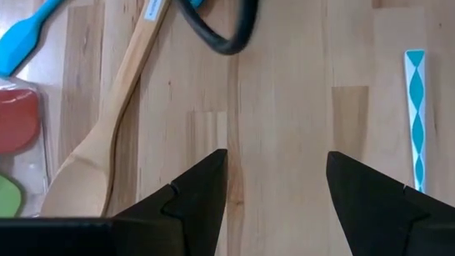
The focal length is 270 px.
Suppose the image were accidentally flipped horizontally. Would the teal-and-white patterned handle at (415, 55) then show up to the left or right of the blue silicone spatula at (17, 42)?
left
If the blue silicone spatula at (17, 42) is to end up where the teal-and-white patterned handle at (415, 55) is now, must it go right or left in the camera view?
right
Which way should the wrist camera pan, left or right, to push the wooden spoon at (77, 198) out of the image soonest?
right
